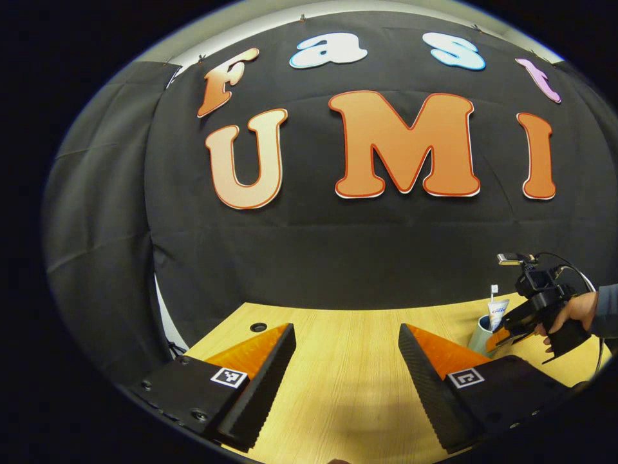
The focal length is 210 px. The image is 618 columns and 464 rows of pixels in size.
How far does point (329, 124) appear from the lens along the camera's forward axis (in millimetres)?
469

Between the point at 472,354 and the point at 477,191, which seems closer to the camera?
the point at 472,354

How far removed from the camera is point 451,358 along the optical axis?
71 mm

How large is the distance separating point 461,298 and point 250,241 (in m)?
0.696

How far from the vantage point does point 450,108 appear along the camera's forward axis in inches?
13.59

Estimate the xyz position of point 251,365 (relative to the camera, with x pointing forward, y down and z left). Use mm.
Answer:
(85, 79, 35)

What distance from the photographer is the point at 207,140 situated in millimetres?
587

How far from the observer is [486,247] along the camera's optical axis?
42.0cm

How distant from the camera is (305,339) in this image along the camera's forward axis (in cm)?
50.0

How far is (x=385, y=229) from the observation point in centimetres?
49.9

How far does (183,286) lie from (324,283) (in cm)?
67.1

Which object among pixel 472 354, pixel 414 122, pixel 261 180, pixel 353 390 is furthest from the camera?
pixel 261 180

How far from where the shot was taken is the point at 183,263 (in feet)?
2.455

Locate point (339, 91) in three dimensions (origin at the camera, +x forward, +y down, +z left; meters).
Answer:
(0.433, -0.434, -0.059)

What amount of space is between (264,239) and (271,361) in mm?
529

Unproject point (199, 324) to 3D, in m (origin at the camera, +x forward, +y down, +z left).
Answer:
(0.814, 0.495, 0.564)

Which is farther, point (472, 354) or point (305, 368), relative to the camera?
point (305, 368)

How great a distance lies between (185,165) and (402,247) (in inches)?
31.41

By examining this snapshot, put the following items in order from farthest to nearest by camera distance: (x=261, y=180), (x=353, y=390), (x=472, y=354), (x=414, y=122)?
(x=261, y=180) → (x=414, y=122) → (x=353, y=390) → (x=472, y=354)

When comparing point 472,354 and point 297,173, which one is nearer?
point 472,354

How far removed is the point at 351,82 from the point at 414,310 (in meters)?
0.787

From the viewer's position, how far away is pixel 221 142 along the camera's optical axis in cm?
57.2

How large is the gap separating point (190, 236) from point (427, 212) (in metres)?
0.795
